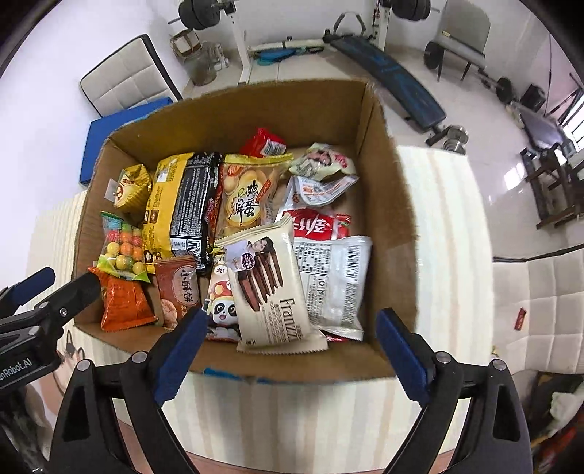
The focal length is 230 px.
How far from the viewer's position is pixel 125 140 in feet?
0.70

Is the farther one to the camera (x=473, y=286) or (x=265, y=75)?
(x=265, y=75)

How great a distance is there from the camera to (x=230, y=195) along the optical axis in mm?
230

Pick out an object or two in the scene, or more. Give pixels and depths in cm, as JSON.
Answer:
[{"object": "Franzzi pack", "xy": [274, 284], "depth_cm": 17.1}, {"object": "panda pack", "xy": [219, 310], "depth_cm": 20.4}, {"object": "box", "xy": [394, 204], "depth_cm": 15.5}, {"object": "white pack", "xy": [336, 281], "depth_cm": 19.1}]

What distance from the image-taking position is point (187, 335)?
0.283 feet

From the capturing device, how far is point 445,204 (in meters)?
0.24

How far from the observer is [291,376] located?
0.417 ft

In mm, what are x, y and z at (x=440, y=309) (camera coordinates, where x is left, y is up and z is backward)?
(-175, -74, -215)

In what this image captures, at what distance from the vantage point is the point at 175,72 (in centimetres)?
107.3

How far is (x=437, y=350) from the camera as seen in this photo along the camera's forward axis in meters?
0.20

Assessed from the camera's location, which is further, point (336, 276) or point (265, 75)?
point (265, 75)

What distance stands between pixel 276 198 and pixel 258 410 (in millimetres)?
241

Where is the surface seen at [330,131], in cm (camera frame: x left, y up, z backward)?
(-4.4, 13.0, -23.0)

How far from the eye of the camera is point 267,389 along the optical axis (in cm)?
21.6

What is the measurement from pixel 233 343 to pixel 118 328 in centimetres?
13.2

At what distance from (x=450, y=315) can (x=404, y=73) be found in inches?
55.45

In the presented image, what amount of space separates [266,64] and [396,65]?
0.92 meters

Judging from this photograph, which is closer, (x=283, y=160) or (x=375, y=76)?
(x=283, y=160)
